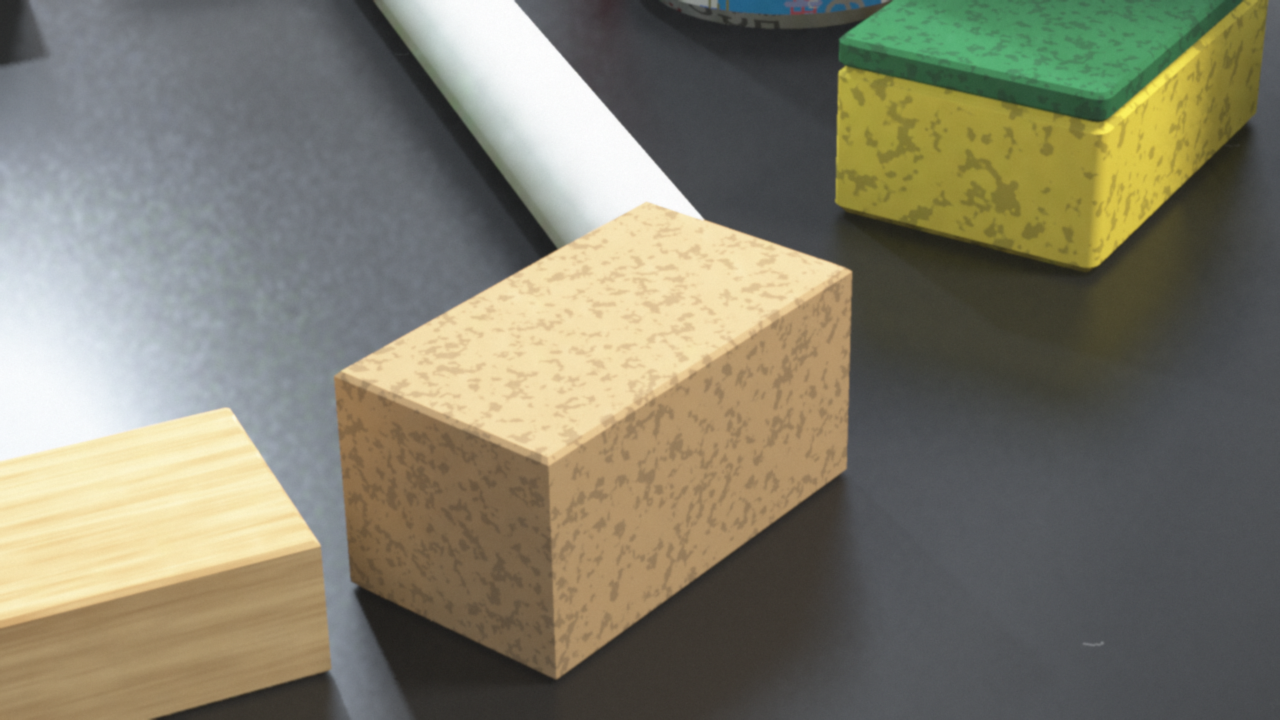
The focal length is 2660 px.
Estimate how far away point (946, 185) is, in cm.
51.9
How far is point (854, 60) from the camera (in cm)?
51.8
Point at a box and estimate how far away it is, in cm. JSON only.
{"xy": [594, 432], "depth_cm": 38.7}
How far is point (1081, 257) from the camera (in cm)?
50.9
